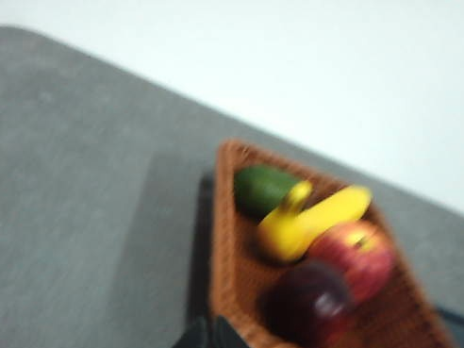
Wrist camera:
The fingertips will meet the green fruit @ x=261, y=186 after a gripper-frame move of 0.050 m to the right, 0.042 m down and 0.315 m forward.
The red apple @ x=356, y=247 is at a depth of 0.363 m.
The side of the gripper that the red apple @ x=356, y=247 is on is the right.
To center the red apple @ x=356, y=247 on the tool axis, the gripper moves 0.122 m to the right and 0.073 m down.
